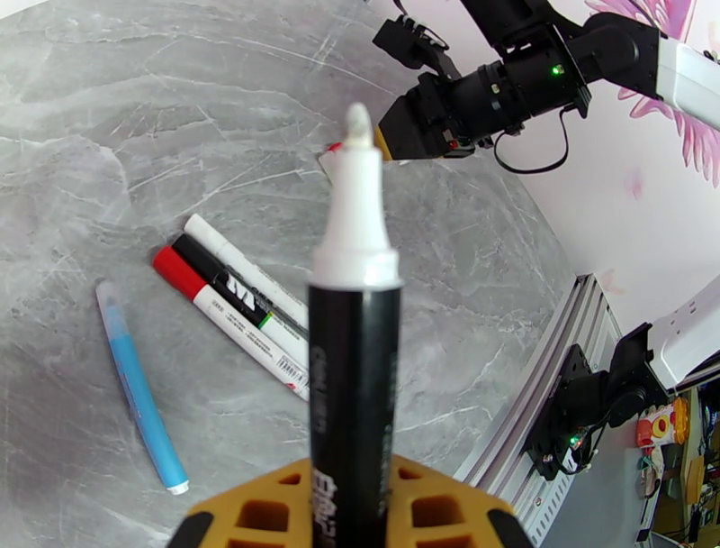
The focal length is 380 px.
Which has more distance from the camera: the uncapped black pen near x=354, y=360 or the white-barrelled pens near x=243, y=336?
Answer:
The white-barrelled pens is further away.
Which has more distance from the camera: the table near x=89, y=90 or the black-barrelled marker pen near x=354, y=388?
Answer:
The table is further away.
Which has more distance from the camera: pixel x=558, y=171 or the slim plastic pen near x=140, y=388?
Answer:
Pixel x=558, y=171 is further away.
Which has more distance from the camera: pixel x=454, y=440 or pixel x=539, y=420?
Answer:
Pixel x=539, y=420 is further away.
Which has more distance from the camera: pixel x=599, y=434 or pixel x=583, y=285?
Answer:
Pixel x=583, y=285 is further away.
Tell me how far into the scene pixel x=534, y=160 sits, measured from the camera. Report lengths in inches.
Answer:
22.6 in or so.
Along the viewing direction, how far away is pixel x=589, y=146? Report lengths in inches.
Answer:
Around 19.9 in.
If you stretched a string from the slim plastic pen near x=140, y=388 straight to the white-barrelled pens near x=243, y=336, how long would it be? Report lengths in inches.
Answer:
Just about 2.9 in.
